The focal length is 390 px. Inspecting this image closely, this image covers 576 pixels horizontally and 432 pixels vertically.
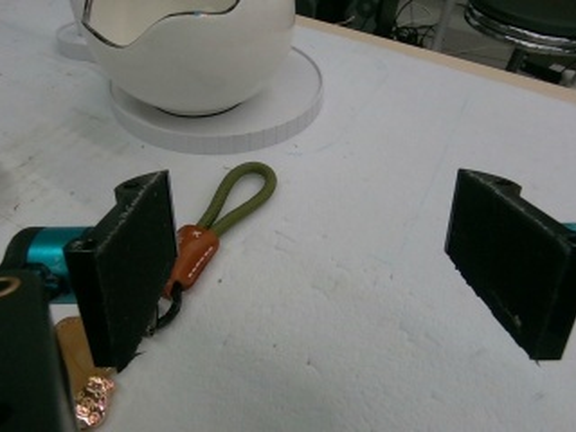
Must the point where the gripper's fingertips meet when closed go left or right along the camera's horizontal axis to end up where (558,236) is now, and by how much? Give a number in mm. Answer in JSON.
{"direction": "right", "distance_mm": 45}

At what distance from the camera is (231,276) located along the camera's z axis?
197 millimetres

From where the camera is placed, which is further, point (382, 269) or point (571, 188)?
point (571, 188)

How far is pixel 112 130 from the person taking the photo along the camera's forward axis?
274mm

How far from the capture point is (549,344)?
80mm

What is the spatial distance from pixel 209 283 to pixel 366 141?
15.7 centimetres

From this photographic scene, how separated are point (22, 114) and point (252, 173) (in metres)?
0.182

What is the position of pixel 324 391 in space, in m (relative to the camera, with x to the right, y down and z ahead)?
(0.015, 0.072, 0.161)

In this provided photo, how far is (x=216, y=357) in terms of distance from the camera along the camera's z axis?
0.168m

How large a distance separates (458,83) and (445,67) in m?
0.031

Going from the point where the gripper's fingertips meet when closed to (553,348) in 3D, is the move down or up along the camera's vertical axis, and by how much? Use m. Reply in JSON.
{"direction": "down", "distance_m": 0.021}

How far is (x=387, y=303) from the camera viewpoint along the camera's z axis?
19.2cm

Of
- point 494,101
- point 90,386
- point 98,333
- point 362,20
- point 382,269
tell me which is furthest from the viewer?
point 362,20

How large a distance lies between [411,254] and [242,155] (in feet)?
0.412

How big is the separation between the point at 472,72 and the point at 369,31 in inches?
55.41

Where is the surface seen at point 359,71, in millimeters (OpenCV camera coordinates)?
(64, -132, 357)

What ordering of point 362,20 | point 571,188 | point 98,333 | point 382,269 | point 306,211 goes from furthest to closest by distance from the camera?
point 362,20
point 571,188
point 306,211
point 382,269
point 98,333

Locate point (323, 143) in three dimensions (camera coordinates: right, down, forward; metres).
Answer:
(0.025, -0.052, 0.278)

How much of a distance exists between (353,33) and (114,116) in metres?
0.287

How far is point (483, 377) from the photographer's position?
0.170 meters

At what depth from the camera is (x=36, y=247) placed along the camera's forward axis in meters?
0.078

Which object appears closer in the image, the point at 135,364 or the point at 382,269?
the point at 135,364

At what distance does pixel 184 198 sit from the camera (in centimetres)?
23.2

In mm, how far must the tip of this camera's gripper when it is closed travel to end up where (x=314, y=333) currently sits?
81

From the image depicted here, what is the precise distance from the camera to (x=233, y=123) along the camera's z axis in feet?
0.875

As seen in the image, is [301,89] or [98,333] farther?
[301,89]

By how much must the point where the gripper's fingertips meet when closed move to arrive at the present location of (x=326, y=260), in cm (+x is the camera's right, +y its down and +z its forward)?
(1.4, 1.7, 9.5)
